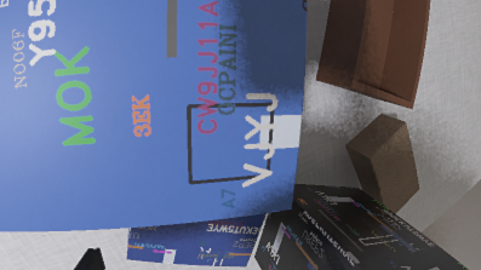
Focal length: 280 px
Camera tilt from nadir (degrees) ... 24
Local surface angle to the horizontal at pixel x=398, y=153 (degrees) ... 0
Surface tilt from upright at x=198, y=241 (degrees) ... 90
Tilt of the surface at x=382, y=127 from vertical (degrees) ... 0
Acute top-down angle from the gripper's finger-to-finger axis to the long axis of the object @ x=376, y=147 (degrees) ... 54
